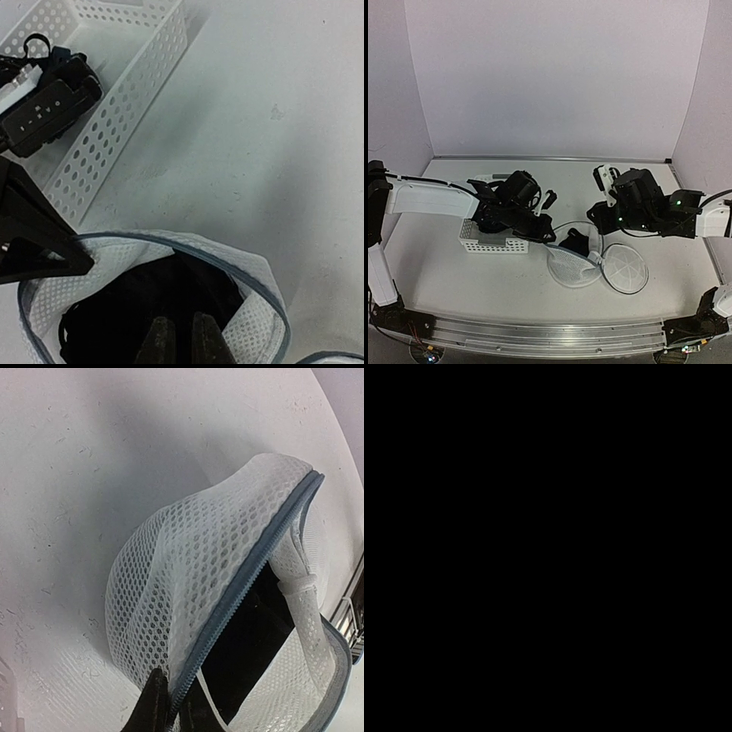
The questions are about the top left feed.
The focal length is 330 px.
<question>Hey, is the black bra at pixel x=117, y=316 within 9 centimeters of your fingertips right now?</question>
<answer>No</answer>
